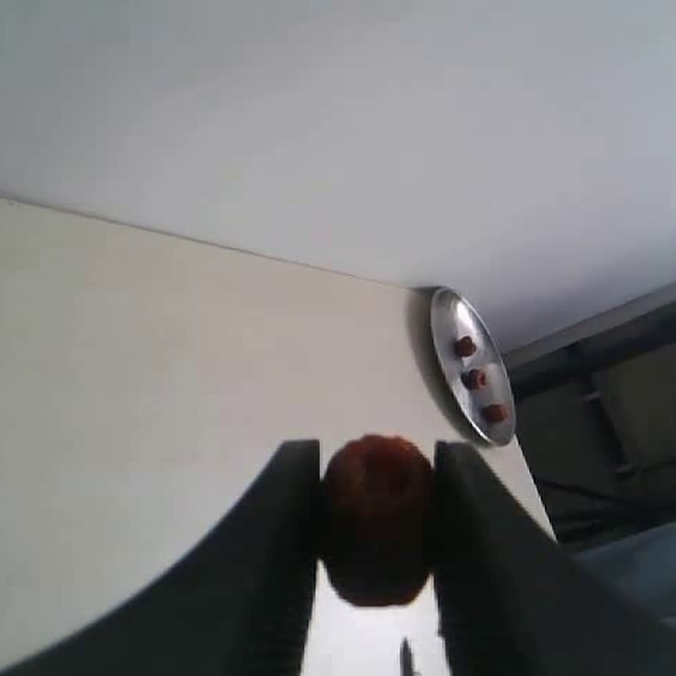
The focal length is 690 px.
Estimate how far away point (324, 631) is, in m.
0.450
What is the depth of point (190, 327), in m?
0.471
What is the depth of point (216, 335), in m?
0.487
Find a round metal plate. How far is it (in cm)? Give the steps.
Location: (454, 317)
Edge pixels: (435, 291), (509, 440)
Span in the image = sqrt((509 - 435)**2 + (440 - 291)**2) = 166 px
Real span ~ 19.8 cm
Depth = focal length * real span / span in the image = 690 * 19.8 / 166 = 82.3 cm
